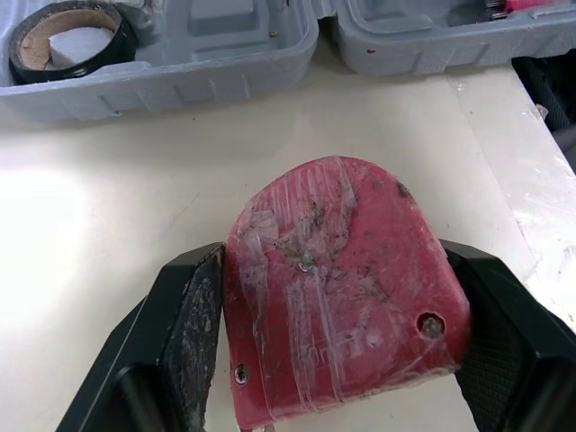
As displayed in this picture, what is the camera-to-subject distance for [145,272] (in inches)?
4.05

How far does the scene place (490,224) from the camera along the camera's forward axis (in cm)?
11.3

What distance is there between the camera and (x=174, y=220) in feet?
0.358

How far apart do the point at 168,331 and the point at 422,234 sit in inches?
2.17

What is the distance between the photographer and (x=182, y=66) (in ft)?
0.371

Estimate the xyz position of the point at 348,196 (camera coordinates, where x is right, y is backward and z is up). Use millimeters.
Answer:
(15, -89, 5)

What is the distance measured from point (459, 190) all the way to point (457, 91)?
0.042 meters

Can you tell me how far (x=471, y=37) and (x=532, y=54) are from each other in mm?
32

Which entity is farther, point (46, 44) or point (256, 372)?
point (46, 44)

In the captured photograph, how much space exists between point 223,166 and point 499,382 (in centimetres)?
9.2

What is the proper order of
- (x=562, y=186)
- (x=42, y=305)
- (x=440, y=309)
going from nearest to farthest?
(x=440, y=309) < (x=42, y=305) < (x=562, y=186)

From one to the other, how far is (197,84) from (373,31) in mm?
60

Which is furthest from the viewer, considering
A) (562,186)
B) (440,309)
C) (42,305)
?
(562,186)

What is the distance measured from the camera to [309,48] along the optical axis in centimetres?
11.6

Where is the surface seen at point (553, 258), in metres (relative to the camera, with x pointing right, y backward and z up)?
(0.083, -0.111, -0.013)

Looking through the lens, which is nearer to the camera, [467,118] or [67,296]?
[67,296]

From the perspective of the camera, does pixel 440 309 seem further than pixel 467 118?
No

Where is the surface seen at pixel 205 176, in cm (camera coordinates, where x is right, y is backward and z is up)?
(-2.7, -11.5, 1.3)

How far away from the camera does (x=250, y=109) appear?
0.124 m

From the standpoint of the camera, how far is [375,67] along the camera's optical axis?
0.413ft

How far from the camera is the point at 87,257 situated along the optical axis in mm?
105

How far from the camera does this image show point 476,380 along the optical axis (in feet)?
0.235

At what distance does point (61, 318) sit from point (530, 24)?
171 millimetres
